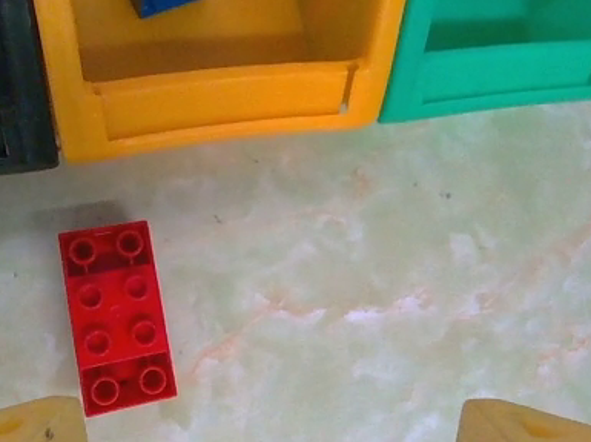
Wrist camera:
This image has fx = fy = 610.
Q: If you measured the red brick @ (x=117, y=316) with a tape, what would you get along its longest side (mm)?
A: Around 63mm long.
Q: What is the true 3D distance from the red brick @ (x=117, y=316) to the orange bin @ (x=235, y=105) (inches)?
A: Approximately 3.4in.
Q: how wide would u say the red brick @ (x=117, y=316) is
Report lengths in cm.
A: Somewhere near 3.2cm.
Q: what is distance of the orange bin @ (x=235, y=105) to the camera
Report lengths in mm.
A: Roughly 216mm from the viewpoint.
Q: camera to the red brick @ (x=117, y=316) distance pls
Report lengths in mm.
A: 210mm.
